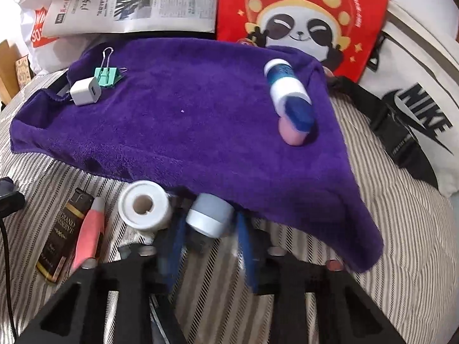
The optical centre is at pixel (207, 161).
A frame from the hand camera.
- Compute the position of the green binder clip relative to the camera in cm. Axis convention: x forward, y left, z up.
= (20.6, 13.2, 11.2)
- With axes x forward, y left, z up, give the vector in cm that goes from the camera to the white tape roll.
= (10.4, 3.8, -2.4)
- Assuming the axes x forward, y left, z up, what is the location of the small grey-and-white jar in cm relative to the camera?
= (10.7, 0.1, -2.8)
